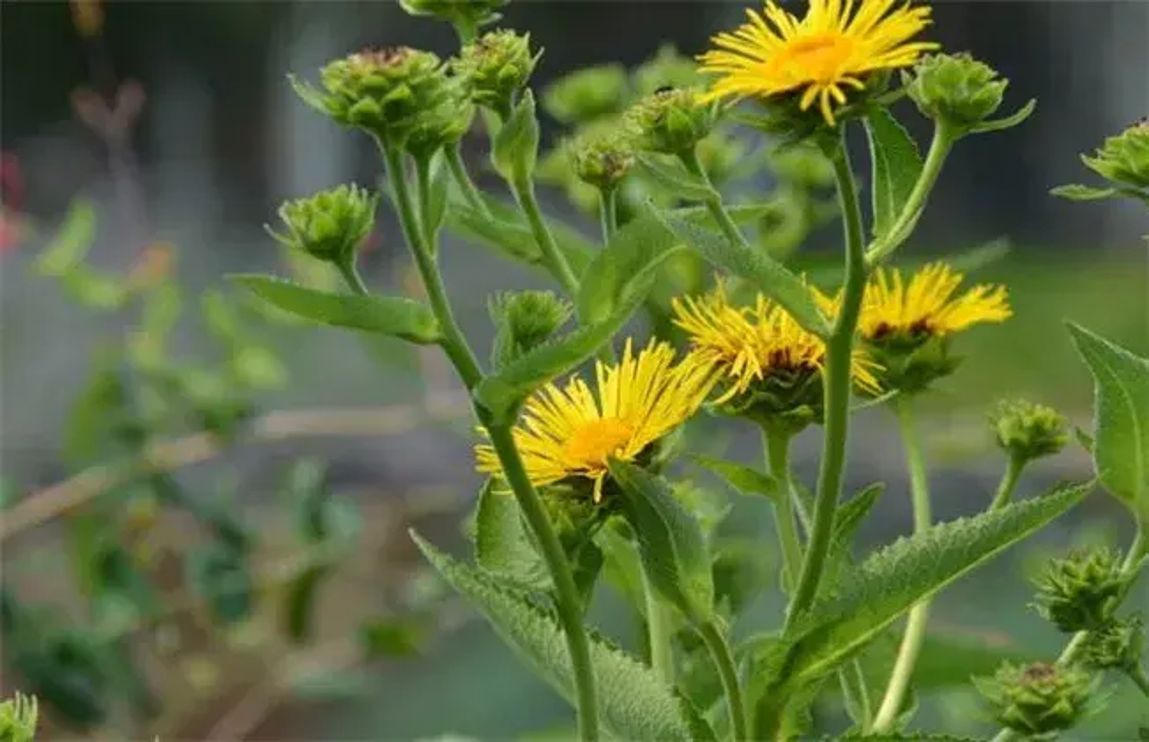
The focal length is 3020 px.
The longest measurement of the green bud at 380,90 is around 4.2 cm.
The real-world width of the green stem at 833,391 is close to 0.6 cm.
The depth of the green stem at 833,391 is 84.0 cm.
